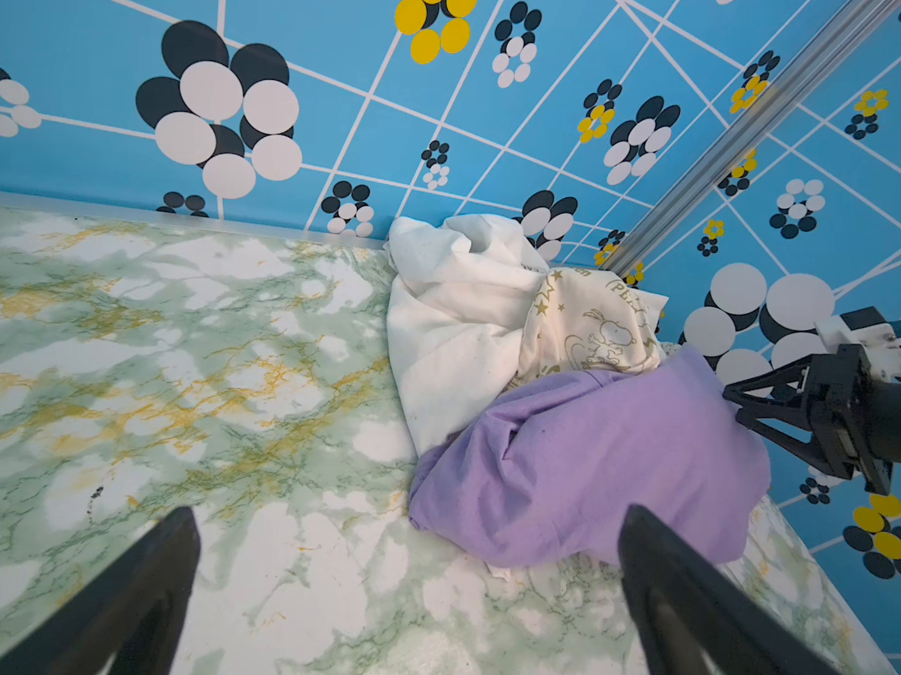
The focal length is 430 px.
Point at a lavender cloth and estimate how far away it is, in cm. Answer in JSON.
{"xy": [587, 443], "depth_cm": 34.5}
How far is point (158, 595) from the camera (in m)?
0.08
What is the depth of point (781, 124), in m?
0.66
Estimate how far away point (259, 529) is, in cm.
31.2
